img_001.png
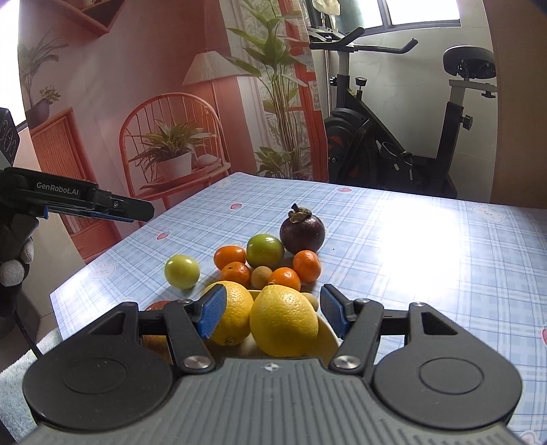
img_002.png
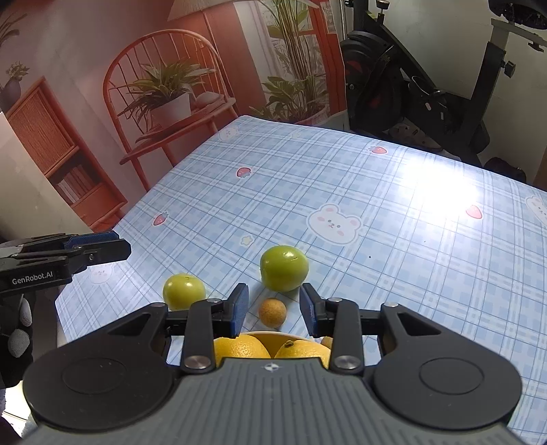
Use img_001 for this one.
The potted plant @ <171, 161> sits 930 mm from the camera.
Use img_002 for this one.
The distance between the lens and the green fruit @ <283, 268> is 236 mm.
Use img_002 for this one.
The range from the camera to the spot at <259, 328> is 242 mm.
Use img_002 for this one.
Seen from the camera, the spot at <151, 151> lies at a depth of 827 mm.
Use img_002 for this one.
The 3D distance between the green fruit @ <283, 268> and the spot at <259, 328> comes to 68 mm.
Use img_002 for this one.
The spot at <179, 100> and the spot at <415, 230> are 819 mm apart.
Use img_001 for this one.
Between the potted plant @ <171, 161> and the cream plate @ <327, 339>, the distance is 922 mm.
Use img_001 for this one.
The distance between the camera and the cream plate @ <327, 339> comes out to 202 mm.
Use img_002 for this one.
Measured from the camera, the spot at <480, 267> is 207 mm away.
